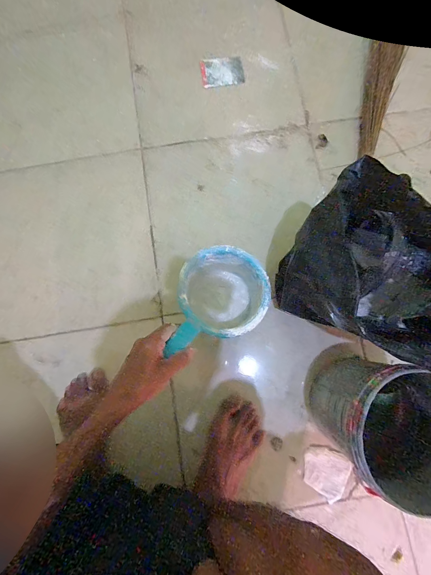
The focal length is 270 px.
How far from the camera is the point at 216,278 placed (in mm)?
520

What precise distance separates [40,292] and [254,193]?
55.0 cm

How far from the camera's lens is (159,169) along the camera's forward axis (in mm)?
634

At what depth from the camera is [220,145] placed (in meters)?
0.65

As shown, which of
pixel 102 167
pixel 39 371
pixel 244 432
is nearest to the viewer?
pixel 244 432

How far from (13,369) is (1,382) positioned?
0.03 m

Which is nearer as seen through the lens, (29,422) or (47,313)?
(29,422)

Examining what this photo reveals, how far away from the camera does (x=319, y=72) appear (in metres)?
0.68

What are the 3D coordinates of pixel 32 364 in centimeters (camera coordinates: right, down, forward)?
(-39.4, 16.7, 58.5)

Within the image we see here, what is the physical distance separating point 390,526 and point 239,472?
306 millimetres

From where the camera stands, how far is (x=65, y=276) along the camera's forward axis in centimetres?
62.9

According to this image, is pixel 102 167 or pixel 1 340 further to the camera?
pixel 102 167

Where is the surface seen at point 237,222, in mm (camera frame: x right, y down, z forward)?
(52, -157, 655)

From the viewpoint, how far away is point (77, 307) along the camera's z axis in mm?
616

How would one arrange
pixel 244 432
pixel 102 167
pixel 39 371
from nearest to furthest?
pixel 244 432
pixel 39 371
pixel 102 167

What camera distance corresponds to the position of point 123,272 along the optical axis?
0.61m

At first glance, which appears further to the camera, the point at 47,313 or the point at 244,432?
the point at 47,313

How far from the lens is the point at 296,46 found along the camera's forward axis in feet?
2.30

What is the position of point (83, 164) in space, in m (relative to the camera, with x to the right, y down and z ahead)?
(-0.326, -0.303, 0.669)

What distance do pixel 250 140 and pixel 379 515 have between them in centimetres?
82.7

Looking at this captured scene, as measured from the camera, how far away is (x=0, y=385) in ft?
1.86

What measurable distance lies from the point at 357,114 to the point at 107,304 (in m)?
0.74

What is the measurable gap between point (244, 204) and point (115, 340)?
1.402 feet
